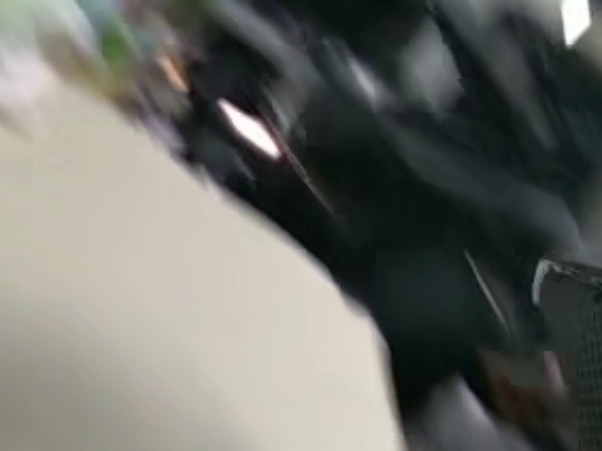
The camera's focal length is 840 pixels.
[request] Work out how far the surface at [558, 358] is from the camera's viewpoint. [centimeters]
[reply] 10.4
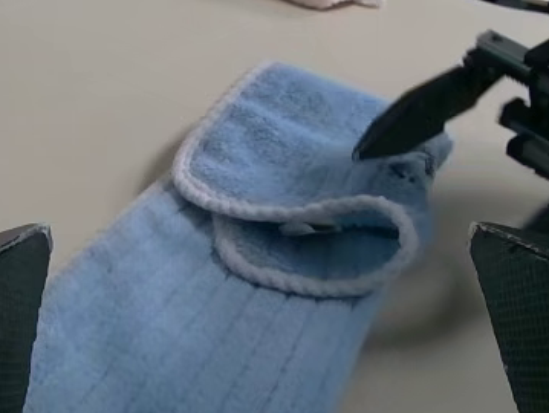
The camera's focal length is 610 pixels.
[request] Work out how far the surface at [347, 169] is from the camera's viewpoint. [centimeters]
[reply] 30.5
